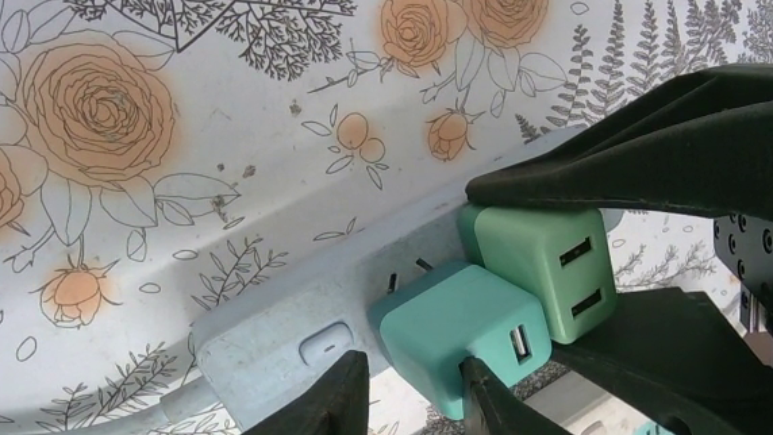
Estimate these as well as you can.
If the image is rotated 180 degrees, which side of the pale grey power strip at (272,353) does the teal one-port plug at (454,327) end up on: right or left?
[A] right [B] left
[B]
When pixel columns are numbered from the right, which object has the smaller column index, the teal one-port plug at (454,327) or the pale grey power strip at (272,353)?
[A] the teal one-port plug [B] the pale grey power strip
[A]
